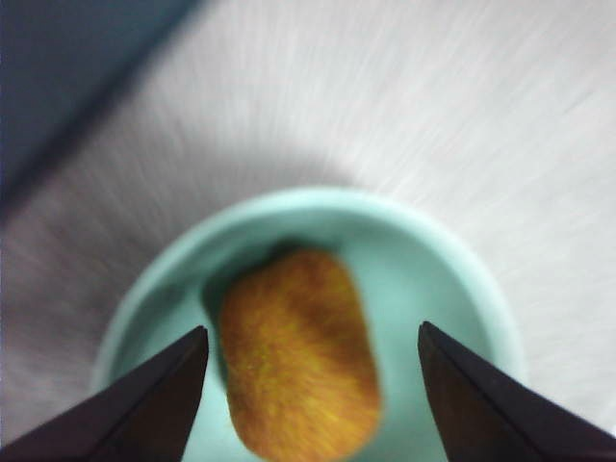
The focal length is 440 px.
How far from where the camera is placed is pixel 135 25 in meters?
0.168

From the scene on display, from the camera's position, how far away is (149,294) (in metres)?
0.122

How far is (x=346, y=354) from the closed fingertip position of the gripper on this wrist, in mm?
18

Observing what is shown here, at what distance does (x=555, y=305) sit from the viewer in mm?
196

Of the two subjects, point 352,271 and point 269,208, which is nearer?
point 269,208

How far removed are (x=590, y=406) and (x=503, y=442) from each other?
6.07 inches

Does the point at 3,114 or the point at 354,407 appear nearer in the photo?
the point at 354,407

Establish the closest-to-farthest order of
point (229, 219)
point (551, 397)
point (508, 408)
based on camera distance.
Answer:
point (508, 408) < point (229, 219) < point (551, 397)

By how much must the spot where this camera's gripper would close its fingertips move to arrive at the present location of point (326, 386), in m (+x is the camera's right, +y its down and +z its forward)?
(0.002, 0.017, 0.008)

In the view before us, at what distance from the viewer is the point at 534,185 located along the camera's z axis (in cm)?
19.8

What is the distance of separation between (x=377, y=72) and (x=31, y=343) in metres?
0.173

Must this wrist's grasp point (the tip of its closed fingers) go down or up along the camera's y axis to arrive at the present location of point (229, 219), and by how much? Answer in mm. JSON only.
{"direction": "up", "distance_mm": 33}

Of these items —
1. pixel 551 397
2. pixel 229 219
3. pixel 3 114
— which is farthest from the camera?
pixel 551 397

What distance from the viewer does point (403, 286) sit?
0.156 meters

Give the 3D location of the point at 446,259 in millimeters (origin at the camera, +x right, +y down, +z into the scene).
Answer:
(39, 8, 131)

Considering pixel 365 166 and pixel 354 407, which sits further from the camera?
pixel 365 166

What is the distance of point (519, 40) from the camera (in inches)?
7.88

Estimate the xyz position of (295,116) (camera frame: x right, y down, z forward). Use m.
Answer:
(-0.008, -0.048, 0.182)

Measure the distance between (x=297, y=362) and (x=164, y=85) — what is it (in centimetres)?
12.0

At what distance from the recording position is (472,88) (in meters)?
0.196

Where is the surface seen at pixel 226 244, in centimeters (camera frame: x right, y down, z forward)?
(-2.9, 0.4, 14.2)

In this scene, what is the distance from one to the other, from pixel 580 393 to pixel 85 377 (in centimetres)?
20.7

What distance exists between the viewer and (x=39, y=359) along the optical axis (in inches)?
6.37

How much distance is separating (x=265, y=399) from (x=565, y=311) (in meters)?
0.144

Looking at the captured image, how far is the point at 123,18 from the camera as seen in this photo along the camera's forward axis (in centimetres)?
16.8

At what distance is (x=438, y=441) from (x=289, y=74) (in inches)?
5.92

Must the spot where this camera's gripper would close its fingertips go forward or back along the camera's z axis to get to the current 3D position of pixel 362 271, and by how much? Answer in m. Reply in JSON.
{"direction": "forward", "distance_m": 0.039}
